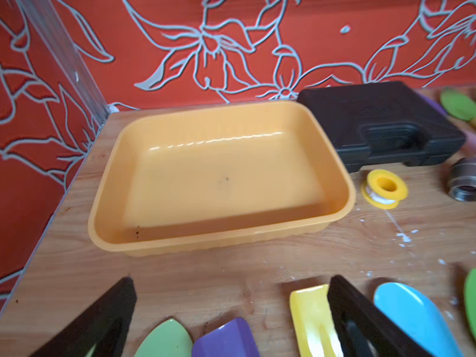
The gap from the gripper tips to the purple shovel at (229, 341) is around 18 cm.
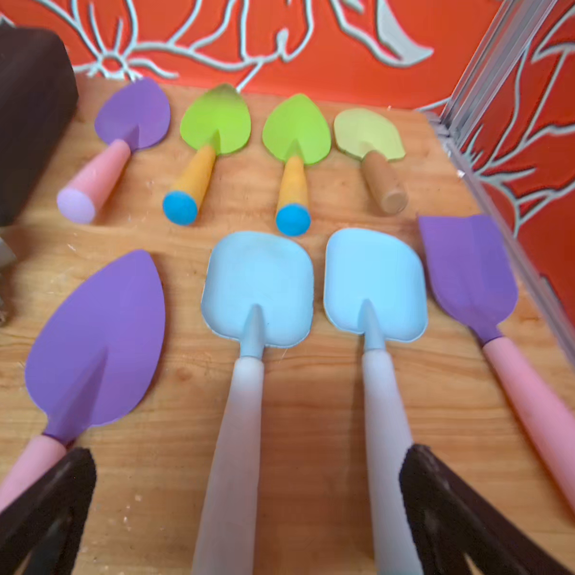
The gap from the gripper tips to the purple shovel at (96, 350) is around 13 cm.
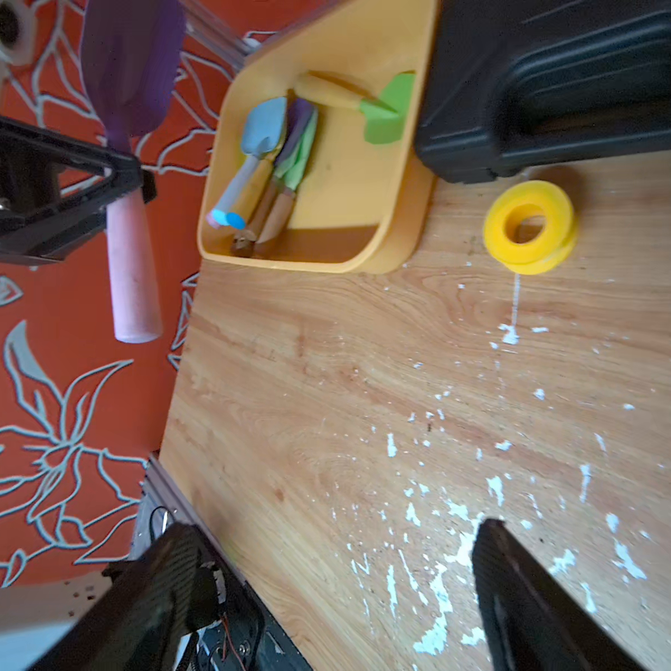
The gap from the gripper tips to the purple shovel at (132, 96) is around 27 cm.
